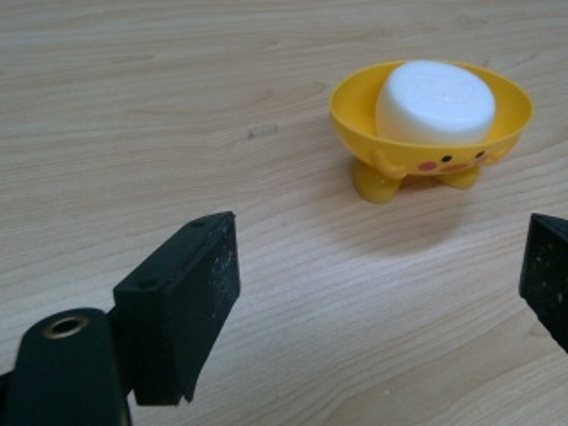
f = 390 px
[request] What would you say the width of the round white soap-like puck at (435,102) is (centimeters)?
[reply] about 6.3 centimeters
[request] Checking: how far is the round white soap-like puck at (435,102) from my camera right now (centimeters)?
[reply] about 20.6 centimeters
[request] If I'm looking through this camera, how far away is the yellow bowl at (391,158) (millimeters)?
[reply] about 202 millimeters
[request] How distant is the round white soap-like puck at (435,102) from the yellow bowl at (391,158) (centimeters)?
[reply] about 3.9 centimeters
